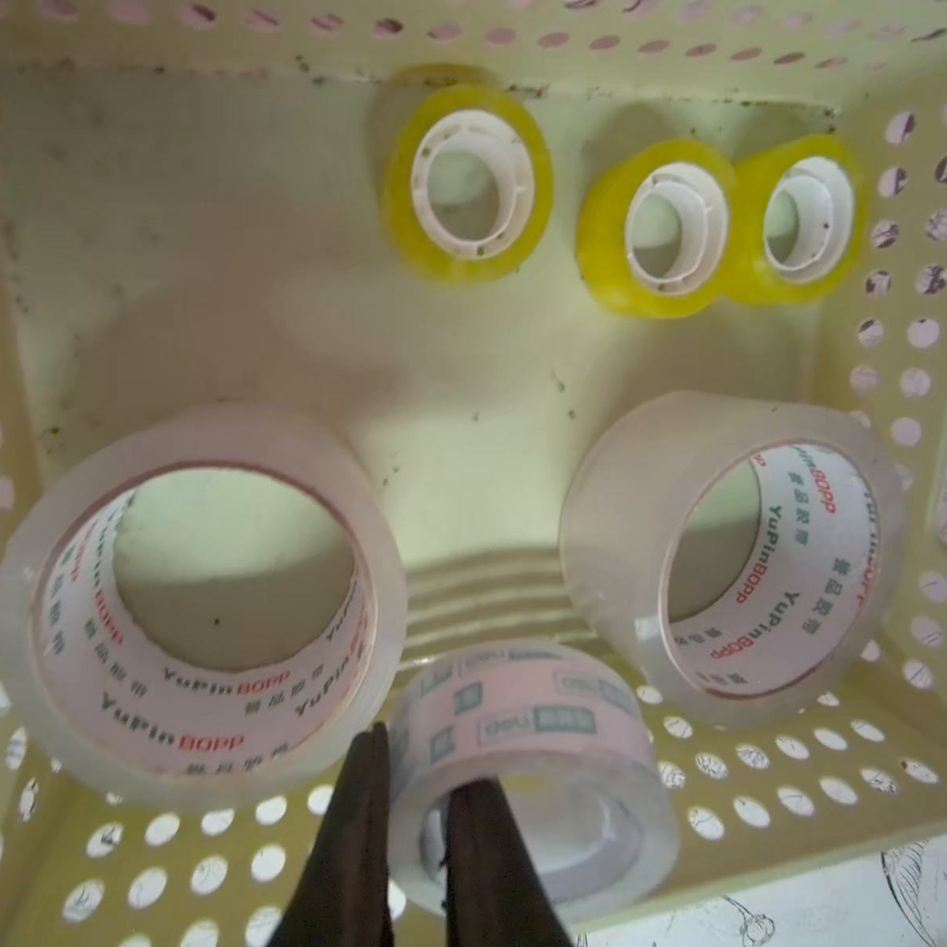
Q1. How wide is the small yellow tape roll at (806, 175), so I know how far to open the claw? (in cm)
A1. 4.3 centimetres.

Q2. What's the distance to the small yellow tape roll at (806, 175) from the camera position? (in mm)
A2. 170 millimetres.

